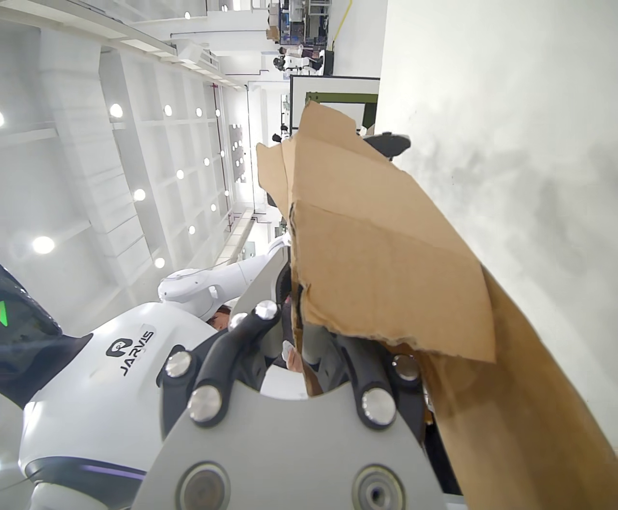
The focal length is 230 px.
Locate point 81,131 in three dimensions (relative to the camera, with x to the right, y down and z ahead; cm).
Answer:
(-379.3, -199.3, 369.1)

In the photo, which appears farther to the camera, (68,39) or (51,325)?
(68,39)

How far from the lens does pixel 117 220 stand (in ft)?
14.127

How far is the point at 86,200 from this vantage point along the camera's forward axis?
12.744ft

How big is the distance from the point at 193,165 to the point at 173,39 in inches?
112.95

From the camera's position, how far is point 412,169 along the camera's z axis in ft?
1.343

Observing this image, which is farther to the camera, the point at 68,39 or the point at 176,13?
the point at 176,13

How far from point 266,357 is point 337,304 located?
0.123ft

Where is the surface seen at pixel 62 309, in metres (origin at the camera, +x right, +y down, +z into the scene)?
(-3.893, 1.030, 3.493)

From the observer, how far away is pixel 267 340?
83mm

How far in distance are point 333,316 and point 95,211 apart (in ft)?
17.665

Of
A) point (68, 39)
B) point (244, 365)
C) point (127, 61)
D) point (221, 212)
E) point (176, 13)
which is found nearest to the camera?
point (244, 365)

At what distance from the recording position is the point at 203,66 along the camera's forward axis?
17.749 ft

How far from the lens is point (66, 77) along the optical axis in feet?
11.056

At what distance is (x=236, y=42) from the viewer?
4756 mm

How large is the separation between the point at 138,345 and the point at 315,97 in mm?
922

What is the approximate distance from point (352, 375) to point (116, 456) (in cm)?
36.9

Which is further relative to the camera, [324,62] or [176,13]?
[176,13]

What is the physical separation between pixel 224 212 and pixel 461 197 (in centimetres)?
796.1

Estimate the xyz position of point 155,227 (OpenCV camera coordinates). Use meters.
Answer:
(-3.369, -0.427, 5.243)

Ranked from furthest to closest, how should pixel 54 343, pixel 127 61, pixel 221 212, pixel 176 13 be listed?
pixel 221 212 > pixel 176 13 > pixel 127 61 > pixel 54 343

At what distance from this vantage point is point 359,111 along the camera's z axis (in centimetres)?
96.8

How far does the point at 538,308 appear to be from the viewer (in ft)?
0.597
